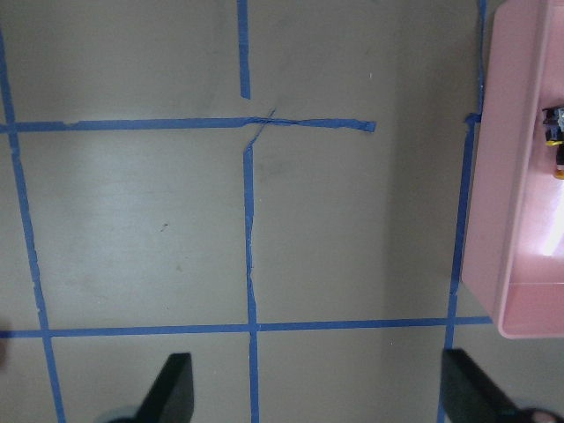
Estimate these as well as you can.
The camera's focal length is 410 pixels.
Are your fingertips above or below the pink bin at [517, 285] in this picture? Below
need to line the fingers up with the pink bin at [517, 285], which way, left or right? Right
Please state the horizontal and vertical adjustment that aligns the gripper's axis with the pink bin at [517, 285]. Right by 259mm, then down by 61mm
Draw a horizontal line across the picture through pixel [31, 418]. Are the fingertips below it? No
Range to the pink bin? 477mm
